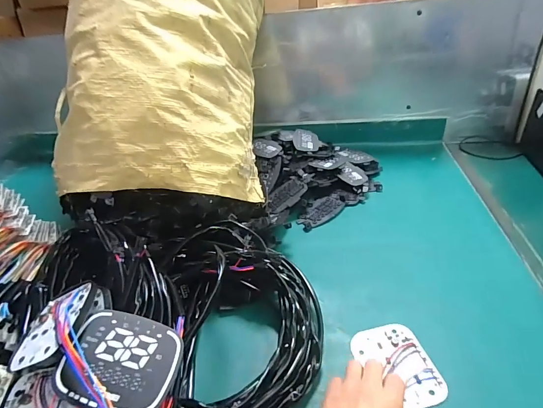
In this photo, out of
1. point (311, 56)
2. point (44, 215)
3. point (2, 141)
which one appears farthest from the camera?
point (311, 56)

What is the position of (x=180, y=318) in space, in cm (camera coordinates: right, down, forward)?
(-10.9, 13.7, 41.0)

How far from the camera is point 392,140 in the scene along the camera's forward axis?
918mm

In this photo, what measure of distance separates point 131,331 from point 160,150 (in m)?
0.269

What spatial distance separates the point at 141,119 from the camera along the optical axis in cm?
51.0

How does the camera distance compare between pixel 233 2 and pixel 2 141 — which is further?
pixel 2 141

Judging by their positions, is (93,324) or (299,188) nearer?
(93,324)

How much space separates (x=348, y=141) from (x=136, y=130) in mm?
586

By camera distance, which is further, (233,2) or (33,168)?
(33,168)

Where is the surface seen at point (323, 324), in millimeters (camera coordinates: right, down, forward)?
(70, 162, 465)

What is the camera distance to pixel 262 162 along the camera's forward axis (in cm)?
76.0

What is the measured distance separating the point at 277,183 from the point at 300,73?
1.415 metres

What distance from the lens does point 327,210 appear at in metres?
0.689

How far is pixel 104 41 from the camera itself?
518mm

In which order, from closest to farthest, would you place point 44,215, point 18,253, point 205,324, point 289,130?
point 205,324 < point 18,253 < point 289,130 < point 44,215

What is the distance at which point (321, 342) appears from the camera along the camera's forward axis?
44.6cm

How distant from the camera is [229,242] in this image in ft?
1.870

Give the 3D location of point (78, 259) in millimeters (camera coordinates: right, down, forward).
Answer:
(-280, 80, 493)

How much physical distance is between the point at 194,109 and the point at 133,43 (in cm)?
13.6

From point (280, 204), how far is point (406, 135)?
0.444 meters

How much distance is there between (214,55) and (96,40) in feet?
0.595

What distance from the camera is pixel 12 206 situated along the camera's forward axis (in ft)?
1.855

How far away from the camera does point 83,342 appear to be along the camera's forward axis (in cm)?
33.7
